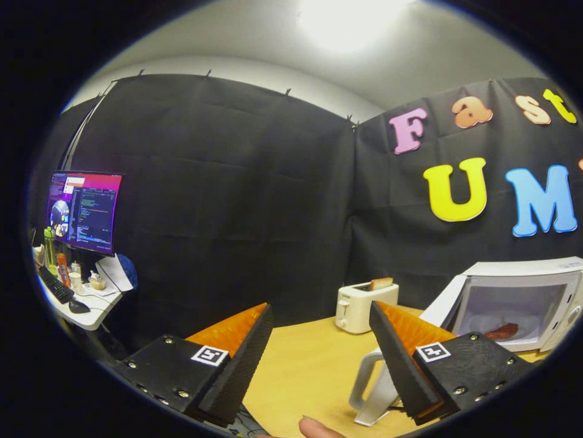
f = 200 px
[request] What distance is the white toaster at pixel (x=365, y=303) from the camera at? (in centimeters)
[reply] 48.0
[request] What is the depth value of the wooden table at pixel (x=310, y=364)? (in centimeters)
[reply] 33.5
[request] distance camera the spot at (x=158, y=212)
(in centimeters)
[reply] 69.4
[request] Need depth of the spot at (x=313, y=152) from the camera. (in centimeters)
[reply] 107.0
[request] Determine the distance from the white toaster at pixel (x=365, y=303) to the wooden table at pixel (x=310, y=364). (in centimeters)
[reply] 25.1
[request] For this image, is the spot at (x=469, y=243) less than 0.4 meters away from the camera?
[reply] No.
